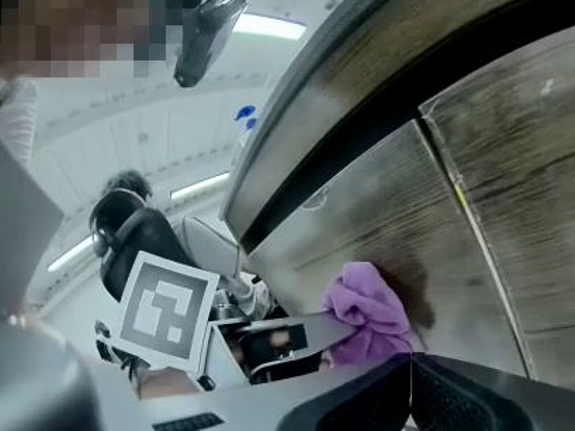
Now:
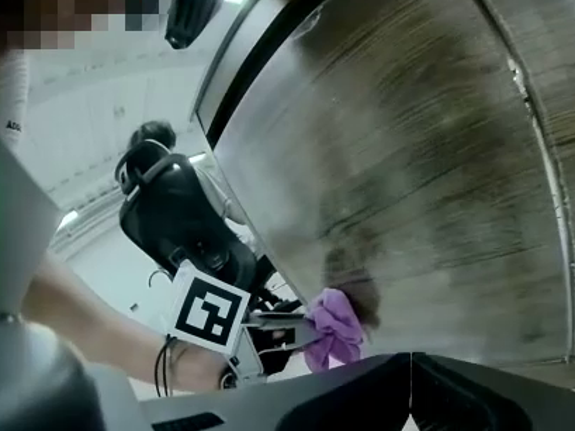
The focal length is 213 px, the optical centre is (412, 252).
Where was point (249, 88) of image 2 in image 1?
[274, 230]
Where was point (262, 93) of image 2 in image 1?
[287, 240]
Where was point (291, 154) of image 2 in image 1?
[321, 290]
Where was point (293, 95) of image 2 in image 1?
[315, 254]
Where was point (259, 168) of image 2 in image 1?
[294, 286]
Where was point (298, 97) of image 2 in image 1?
[321, 258]
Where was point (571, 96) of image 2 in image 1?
[539, 308]
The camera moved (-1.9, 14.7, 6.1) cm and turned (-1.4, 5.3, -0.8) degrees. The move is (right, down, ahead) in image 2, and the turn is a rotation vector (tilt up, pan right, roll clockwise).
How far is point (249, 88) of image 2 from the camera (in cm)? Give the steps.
Match in image 1: (274, 230)
Lens distortion: too large to triangulate
Depth by eye ≈ 17.0 cm
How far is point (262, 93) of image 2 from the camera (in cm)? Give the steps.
Match in image 1: (287, 240)
Lens distortion: too large to triangulate
Depth by eye ≈ 17.0 cm
